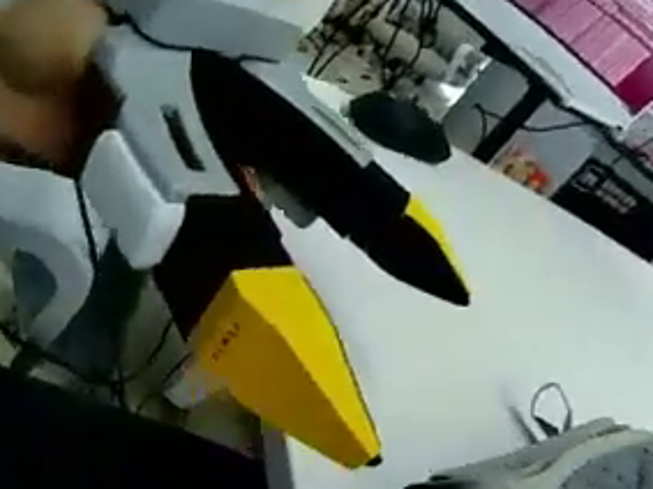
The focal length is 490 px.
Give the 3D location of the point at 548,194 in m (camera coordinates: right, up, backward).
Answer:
(0.996, 0.245, -2.061)

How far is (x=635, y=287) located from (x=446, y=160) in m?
0.320

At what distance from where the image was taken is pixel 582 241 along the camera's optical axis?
0.519 m

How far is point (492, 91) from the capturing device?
2522 millimetres

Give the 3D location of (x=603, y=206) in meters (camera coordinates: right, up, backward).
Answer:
(1.339, 0.218, -2.118)

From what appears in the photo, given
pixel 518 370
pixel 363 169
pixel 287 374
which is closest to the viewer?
pixel 287 374

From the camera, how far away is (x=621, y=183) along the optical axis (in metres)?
2.007

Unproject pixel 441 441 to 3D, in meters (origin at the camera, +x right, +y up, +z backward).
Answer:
(0.047, -0.085, -0.194)

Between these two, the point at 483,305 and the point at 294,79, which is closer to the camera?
the point at 294,79

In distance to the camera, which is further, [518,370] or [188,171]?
[518,370]

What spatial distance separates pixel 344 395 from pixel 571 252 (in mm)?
438

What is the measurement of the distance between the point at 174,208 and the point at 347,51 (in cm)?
296.5

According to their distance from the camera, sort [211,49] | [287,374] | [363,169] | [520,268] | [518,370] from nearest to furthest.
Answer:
[287,374] < [211,49] < [363,169] < [518,370] < [520,268]

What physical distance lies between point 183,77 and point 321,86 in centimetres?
28.9

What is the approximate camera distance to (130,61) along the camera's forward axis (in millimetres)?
122

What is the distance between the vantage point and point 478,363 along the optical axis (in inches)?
9.73

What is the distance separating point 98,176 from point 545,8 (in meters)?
0.743

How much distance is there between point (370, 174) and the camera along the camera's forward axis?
0.187m

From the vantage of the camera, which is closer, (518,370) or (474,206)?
(518,370)

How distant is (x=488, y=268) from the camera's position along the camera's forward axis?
13.16 inches

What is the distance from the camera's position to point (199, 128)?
0.408ft

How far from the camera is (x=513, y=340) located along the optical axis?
282 millimetres

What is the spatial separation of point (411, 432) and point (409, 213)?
0.090 meters
